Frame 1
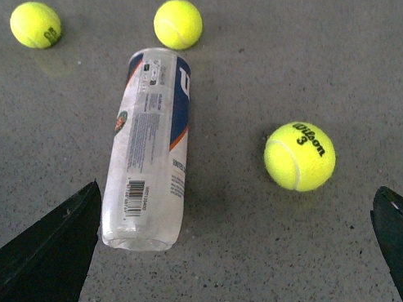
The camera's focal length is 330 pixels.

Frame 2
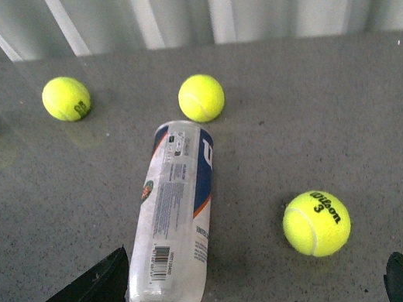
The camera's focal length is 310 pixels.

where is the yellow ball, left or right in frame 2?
Right
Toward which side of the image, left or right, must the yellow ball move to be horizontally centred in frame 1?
Left
